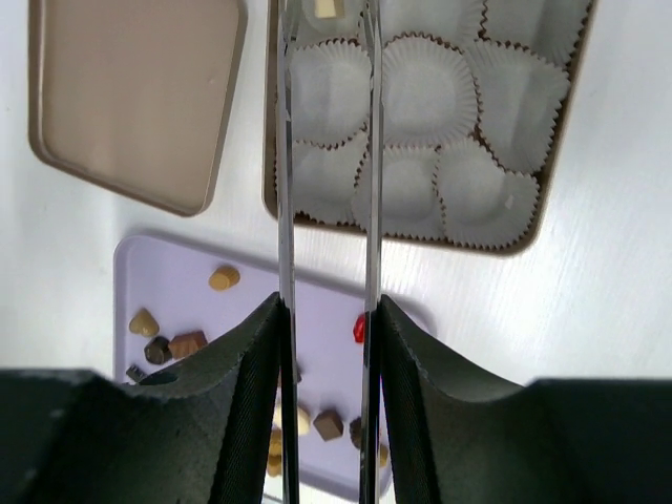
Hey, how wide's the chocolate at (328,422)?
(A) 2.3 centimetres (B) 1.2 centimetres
A
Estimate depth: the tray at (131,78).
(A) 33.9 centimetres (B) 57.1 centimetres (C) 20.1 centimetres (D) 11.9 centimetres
A
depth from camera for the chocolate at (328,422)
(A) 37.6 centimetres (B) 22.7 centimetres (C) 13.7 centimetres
A
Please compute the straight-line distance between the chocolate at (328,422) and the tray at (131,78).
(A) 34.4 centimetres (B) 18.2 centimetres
A
